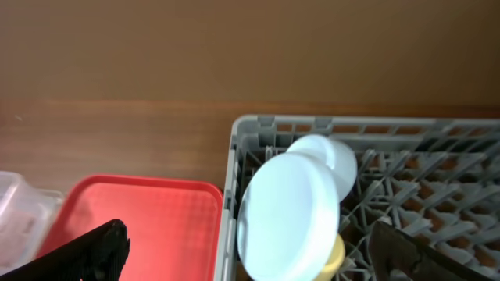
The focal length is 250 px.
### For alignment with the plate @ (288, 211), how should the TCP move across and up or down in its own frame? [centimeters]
right 4.8 cm, down 13.1 cm

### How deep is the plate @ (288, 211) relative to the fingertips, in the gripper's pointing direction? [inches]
~6.6 in

